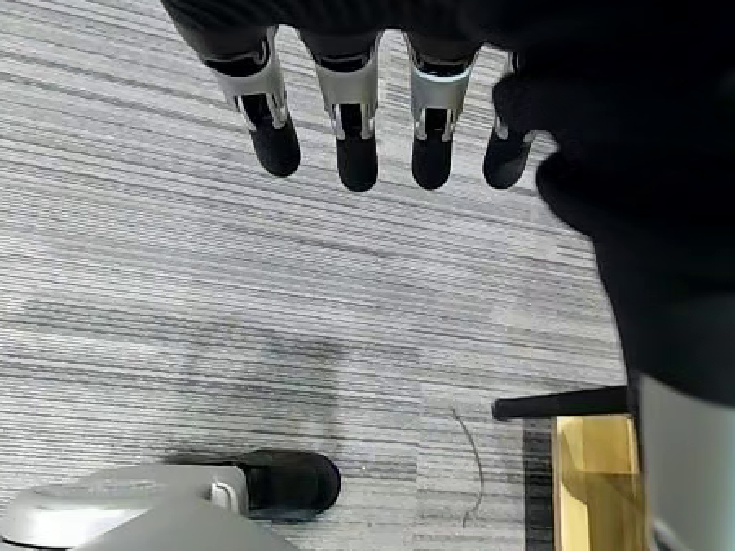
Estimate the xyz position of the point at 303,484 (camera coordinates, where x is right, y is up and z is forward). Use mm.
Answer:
(-70, -231, 561)

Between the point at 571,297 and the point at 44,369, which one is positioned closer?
the point at 44,369

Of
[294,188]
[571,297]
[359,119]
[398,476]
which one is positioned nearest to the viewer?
[359,119]

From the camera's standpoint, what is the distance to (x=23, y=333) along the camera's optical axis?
1.850 feet

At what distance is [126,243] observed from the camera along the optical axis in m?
0.616

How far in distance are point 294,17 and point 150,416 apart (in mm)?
567

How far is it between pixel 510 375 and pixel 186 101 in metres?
0.571

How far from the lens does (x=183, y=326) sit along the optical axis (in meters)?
0.606

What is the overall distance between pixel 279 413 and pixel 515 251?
41.4 centimetres

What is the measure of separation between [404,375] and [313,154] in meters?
0.329

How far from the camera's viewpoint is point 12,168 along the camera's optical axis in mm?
609

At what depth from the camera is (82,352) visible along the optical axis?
0.572 m

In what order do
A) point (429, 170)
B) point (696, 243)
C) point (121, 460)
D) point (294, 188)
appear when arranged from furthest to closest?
point (294, 188) > point (121, 460) > point (429, 170) > point (696, 243)

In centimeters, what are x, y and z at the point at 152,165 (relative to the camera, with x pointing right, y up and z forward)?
(-26.7, 13.7, 65.2)

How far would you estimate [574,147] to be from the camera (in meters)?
0.060

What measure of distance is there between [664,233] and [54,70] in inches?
30.44

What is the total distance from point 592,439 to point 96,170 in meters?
0.671

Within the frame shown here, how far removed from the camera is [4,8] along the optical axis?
0.663 meters

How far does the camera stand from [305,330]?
0.642 metres

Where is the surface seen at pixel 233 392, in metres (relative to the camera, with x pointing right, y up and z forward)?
(-0.156, -0.137, 0.599)

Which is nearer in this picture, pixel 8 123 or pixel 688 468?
pixel 688 468

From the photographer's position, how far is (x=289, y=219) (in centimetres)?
67.9

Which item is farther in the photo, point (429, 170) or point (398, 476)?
point (398, 476)
